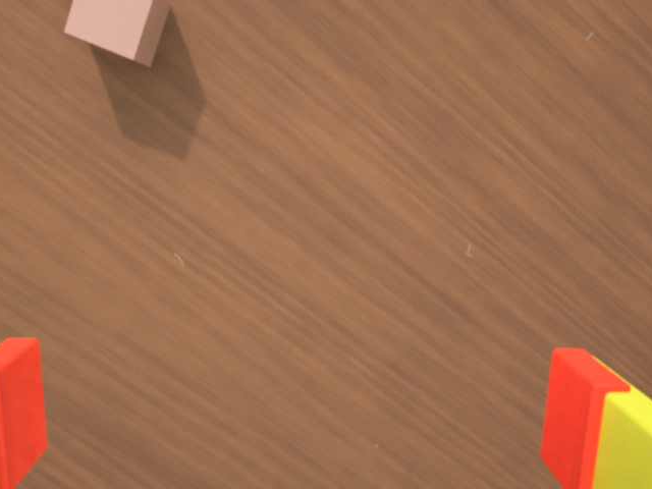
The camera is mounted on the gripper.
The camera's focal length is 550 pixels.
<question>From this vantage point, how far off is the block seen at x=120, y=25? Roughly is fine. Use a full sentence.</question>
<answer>Measured from the camera, the block seen at x=120, y=25 is 20 cm away.</answer>
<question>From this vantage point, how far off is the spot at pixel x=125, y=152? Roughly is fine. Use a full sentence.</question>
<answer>Measured from the camera, the spot at pixel x=125, y=152 is 24 cm away.</answer>
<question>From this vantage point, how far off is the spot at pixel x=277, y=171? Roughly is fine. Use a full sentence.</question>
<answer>Measured from the camera, the spot at pixel x=277, y=171 is 25 cm away.</answer>
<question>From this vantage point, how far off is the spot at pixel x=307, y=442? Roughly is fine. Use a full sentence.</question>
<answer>Measured from the camera, the spot at pixel x=307, y=442 is 27 cm away.</answer>
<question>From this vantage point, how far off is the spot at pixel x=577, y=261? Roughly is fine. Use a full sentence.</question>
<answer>Measured from the camera, the spot at pixel x=577, y=261 is 27 cm away.</answer>
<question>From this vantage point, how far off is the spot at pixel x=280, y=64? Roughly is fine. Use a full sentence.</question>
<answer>Measured from the camera, the spot at pixel x=280, y=64 is 24 cm away.</answer>
